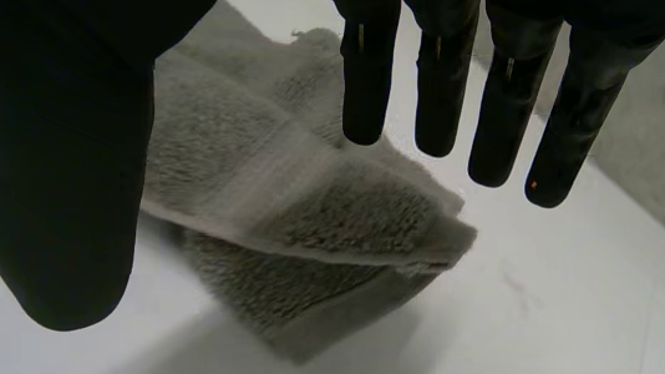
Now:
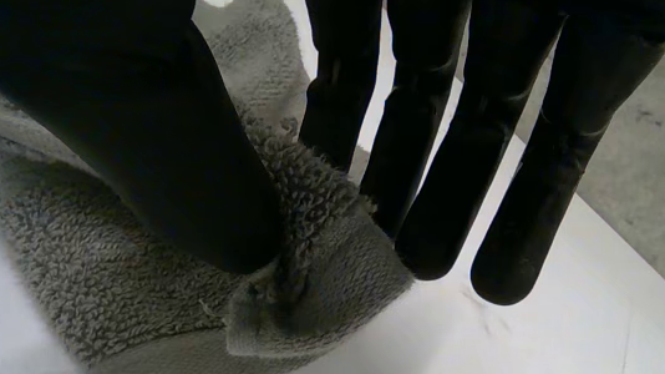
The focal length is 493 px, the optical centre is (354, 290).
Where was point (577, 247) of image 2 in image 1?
[606, 225]
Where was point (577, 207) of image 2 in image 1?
[606, 186]
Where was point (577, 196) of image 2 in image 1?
[606, 175]
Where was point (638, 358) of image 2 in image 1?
[661, 322]
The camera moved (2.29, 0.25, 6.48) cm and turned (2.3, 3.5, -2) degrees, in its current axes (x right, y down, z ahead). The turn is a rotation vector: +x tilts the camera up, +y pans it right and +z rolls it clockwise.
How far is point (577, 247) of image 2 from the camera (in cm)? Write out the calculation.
Same point in image 1: (606, 225)
Lens distortion: small
Corrected for the turn = (606, 225) rotated by (-2.3, -3.5, 2) degrees = (570, 255)
Parallax in y = 255 - 247 = 8 px, too small to triangulate
Depth ≈ 45.9 cm
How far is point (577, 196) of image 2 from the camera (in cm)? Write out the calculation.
Same point in image 1: (606, 175)
Lens distortion: small
Corrected for the turn = (606, 175) rotated by (-2.3, -3.5, 2) degrees = (571, 207)
Parallax in y = 207 - 196 = 11 px
Pixels from centre = 207 - 290 = -83 px
Depth = (focal length × move down - pixels from centre × move ahead) / parallax = (493 × 0.25 - (-83) × 6.48) / 11 = (123.25 - (-537.84)) / 11 = 661.09 / 11 = 60.1 cm
